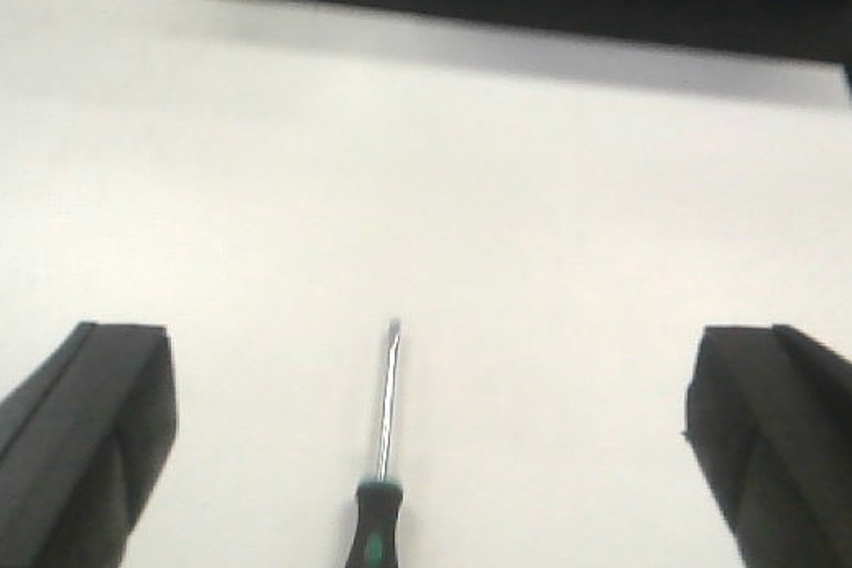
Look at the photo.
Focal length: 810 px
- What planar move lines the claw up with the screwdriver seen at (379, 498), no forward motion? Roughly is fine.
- 27 mm to the left, 240 mm down.
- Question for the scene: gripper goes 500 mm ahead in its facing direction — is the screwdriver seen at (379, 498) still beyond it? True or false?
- False.
